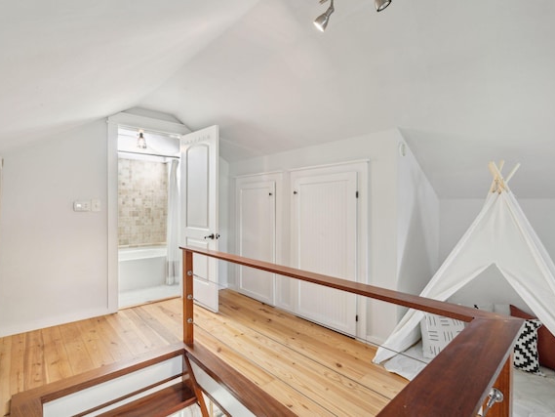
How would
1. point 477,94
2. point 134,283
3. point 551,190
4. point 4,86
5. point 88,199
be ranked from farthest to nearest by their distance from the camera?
point 134,283 > point 88,199 > point 551,190 > point 477,94 > point 4,86

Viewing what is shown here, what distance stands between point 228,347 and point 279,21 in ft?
7.92

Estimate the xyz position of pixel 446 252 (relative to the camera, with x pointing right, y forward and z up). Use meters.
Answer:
(1.84, 3.08, -0.48)

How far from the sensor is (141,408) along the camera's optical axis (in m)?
1.92

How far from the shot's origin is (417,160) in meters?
2.70

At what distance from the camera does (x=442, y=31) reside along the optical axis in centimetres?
165

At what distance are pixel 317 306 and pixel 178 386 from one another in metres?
1.52

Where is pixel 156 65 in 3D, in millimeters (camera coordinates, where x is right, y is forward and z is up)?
(-859, 1936, 1009)

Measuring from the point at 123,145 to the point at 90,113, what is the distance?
77.6 inches

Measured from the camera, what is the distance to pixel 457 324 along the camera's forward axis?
2.51 metres

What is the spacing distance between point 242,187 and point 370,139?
1.98 meters

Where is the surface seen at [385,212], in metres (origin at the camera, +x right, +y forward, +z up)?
(0.97, 2.53, -0.04)

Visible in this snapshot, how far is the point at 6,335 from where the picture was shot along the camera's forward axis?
2.54m

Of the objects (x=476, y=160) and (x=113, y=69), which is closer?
(x=113, y=69)

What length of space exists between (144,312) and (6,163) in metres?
2.01

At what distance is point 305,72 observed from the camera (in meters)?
2.24

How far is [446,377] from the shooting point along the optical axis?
0.61 metres

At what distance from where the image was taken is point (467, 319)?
0.96 m

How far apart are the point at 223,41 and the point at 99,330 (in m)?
2.89

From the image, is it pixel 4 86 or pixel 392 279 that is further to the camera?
pixel 392 279

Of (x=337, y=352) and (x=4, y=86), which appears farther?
(x=337, y=352)

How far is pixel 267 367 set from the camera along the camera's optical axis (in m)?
2.16

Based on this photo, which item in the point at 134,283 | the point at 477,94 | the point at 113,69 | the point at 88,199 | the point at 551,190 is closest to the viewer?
the point at 113,69
